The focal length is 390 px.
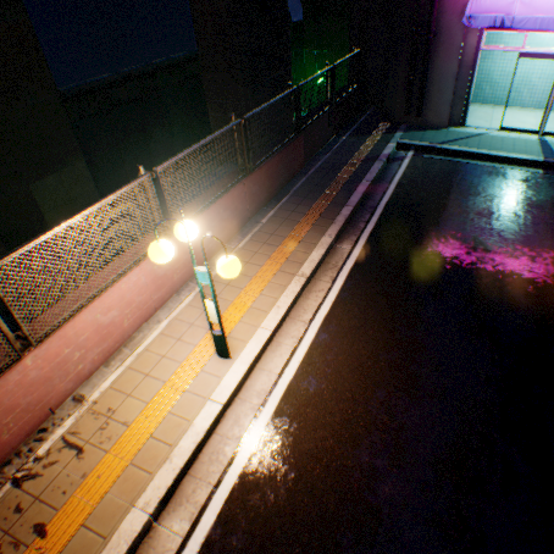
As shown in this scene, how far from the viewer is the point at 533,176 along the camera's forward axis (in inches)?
390

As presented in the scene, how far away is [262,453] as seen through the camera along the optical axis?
508 cm

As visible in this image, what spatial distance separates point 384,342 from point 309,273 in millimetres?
1924

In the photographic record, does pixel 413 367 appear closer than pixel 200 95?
Yes

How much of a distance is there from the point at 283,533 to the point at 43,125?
19394mm

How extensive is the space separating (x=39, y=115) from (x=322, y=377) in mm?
18169

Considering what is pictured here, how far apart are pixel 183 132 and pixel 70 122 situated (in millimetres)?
7760

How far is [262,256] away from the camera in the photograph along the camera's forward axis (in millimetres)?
7806

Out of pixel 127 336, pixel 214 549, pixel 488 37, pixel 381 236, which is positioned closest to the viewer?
pixel 214 549

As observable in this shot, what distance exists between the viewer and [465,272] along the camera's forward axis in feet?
23.7

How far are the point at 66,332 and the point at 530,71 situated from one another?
1624 cm

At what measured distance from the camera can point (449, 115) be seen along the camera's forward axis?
12266mm

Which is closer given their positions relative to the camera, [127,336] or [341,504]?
[341,504]

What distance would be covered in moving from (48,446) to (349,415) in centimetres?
374

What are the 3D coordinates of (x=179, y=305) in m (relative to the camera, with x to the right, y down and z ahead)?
(-1.61, 0.46, 6.96)

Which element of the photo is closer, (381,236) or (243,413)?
(243,413)

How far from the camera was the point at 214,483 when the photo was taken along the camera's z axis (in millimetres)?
4871

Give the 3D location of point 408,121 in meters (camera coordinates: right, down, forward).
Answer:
(4.60, -5.45, 12.85)

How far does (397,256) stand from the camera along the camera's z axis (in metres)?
7.76

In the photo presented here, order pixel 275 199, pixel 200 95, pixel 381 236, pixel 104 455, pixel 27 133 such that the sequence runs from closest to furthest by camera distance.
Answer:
pixel 104 455, pixel 381 236, pixel 275 199, pixel 27 133, pixel 200 95

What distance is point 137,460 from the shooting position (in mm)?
4989

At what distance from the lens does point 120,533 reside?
4.43 meters

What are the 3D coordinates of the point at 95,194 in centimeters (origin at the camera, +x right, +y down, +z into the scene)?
(-925, -435, 2119)
